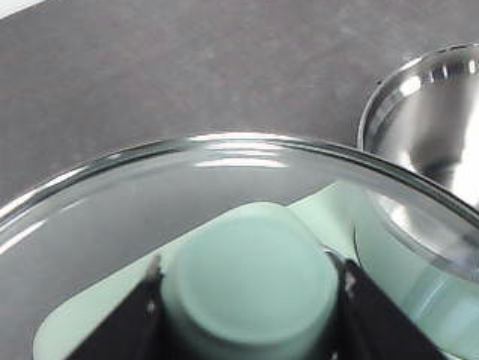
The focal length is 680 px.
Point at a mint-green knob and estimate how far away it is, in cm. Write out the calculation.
Location: (249, 288)
Edge pixels: (167, 314), (336, 283)
Span in pixels = sqrt((336 - 167)**2 + (314 - 283)**2) = 172 px
True span ~ 2.6 cm
Distance from the camera = focal length * true span / span in pixels = 680 * 2.6 / 172 = 10.3 cm
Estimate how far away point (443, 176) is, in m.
0.415
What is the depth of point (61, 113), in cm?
58.2
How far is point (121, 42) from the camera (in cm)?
63.5
